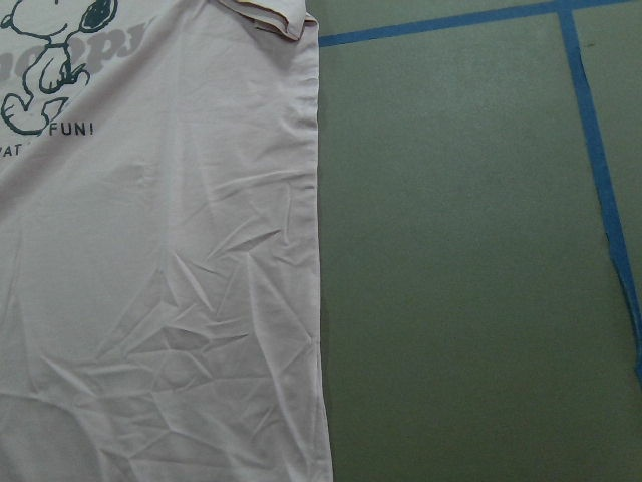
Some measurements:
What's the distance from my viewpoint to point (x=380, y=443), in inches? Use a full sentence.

In camera coordinates, point (x=380, y=443) has a depth of 10.8 in.

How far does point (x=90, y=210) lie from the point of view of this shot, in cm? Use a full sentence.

Along the camera's viewing axis, point (x=90, y=210) is 35.7 cm out.

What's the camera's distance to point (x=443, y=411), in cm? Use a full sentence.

Along the camera's viewing axis, point (x=443, y=411) is 27.4 cm out.

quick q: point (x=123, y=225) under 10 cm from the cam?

No

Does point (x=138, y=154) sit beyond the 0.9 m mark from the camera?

No

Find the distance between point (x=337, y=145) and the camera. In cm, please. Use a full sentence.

The estimated depth of point (x=337, y=145) from the camera is 33.7 cm.

